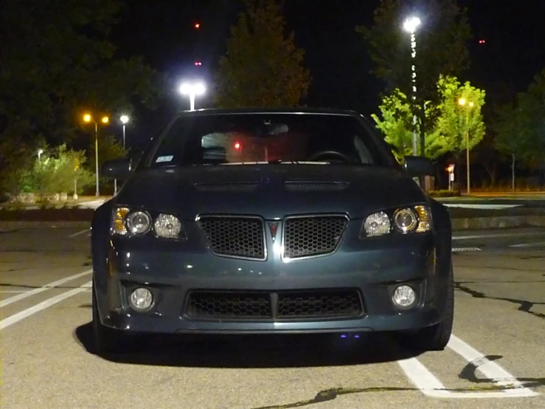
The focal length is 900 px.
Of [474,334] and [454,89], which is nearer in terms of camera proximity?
[474,334]

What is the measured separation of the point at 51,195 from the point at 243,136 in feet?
168

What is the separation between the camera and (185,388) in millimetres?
5043

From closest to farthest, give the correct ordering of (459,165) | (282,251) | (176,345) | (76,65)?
(282,251)
(176,345)
(76,65)
(459,165)

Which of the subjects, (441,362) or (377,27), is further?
(377,27)

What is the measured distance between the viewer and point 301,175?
18.7 feet

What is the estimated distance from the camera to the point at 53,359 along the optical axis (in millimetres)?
5840

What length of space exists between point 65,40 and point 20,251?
11.8 metres

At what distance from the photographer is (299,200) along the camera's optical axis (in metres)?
5.20

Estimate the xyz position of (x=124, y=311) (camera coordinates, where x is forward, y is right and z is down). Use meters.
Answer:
(5.24, -0.86, 0.62)

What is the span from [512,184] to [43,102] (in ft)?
148

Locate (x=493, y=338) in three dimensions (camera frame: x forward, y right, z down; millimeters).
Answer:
(6523, 1600, 968)

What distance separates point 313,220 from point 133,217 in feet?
3.52

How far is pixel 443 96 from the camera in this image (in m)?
30.1

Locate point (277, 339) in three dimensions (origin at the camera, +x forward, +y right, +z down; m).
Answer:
(6.41, 0.04, 0.96)

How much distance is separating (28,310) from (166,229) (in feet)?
10.9

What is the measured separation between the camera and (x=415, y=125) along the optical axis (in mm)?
29297

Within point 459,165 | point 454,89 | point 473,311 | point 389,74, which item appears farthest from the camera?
point 459,165

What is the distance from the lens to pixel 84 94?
26.4 metres

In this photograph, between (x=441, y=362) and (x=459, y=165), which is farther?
(x=459, y=165)

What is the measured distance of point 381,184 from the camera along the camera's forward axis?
5.54 metres

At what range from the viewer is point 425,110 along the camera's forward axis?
92.7ft

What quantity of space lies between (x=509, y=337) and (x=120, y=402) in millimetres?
3085
